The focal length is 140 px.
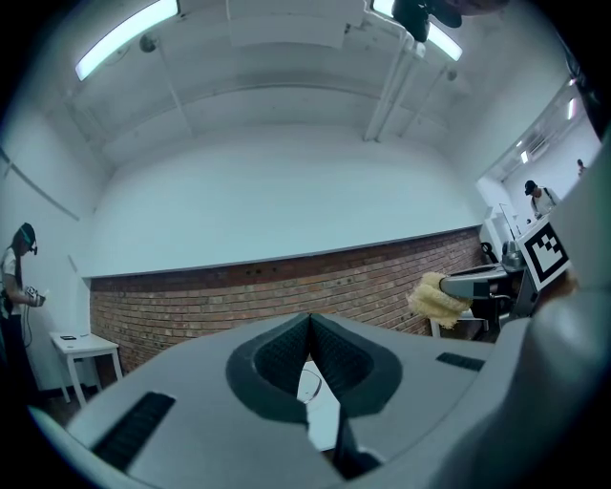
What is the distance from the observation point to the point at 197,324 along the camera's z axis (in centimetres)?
79.6

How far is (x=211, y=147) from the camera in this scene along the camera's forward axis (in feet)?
3.990

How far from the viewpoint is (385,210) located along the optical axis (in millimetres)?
1159

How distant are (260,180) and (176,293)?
113.0 cm

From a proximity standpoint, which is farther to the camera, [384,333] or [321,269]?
[321,269]

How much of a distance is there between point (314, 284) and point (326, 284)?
3.59 inches

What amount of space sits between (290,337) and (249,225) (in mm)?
977

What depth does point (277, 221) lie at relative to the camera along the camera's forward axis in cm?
99.7

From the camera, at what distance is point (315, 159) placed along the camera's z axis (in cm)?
128.2

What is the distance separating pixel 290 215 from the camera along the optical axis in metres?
1.026

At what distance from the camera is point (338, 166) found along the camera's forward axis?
50.47 inches

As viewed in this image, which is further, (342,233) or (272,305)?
(342,233)

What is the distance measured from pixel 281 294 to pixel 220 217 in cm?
71.3

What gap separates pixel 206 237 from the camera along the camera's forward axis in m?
0.892

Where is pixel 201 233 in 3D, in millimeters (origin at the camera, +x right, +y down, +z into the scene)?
(-752, -69, 896)

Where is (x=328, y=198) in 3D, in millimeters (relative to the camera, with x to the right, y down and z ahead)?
(174, -362, 1124)

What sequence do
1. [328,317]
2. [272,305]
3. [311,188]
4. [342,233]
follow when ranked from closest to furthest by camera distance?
[328,317]
[272,305]
[342,233]
[311,188]

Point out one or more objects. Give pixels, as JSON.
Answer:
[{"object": "lid", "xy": [309, 386]}]
